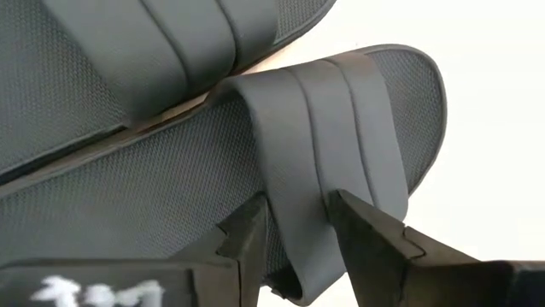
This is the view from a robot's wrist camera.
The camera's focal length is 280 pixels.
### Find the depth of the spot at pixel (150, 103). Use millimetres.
117 millimetres.

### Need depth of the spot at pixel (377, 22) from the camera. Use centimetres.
16.0 centimetres.

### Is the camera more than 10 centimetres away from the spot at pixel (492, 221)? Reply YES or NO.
YES.

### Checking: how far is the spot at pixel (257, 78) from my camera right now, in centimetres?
10.8 centimetres.

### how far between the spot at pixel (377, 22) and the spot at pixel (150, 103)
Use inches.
5.3 inches.

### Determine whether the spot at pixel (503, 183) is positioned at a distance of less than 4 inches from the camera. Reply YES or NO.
NO.

